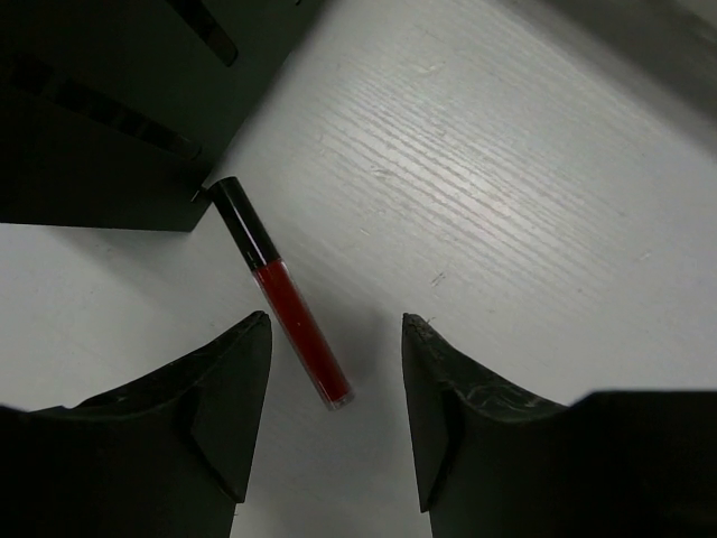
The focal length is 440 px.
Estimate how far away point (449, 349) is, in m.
0.107
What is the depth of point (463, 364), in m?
0.096
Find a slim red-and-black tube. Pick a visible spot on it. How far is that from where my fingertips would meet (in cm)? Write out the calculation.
Where the fingertips would meet: pixel (334, 322), depth ≈ 14.9 cm
Slim red-and-black tube: pixel (286, 300), depth ≈ 18.1 cm
Forward = object depth - fingertip depth = 18.1 - 14.9 = 3.2 cm
Right of the fingertips ≈ -2.1 cm
Down from the fingertips ≈ -0.5 cm
Total distance = √(forward² + right² + down²) = √(3.2² + (-2.1)² + (-0.5)²) = 3.9 cm
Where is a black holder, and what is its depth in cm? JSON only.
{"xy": [90, 113], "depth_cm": 9.8}
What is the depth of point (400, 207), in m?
0.183
